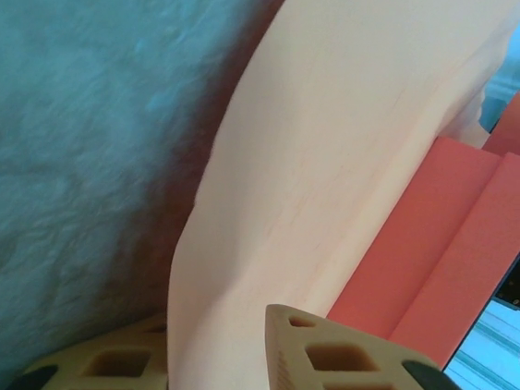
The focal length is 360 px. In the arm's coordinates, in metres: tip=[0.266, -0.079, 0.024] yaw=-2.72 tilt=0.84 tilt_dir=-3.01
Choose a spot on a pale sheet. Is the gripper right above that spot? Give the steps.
Pale sheet: at (319, 155)
Going straight down, the gripper lands at: (204, 302)
Offset right in the image ≈ 0.053 m
Offset up in the image ≈ 0.022 m
Image right, in the arm's axes = (cos(yaw), sin(yaw)) = (cos(-2.72), sin(-2.72)) = (-0.912, -0.409)
Image up, in the arm's axes = (-sin(yaw), cos(yaw)) = (0.409, -0.912)
Move = offset right × image right + offset up × image up = 0.053 × (-0.912, -0.409) + 0.022 × (0.409, -0.912) = (-0.039, -0.042) m
New position = tip + move = (0.266, -0.079) + (-0.039, -0.042) = (0.227, -0.121) m
Distance to move = √((-0.039)² + (-0.042)²) = 0.057 m
Lined up (within 0.02 m)? 0.057 ≥ 0.02, so no
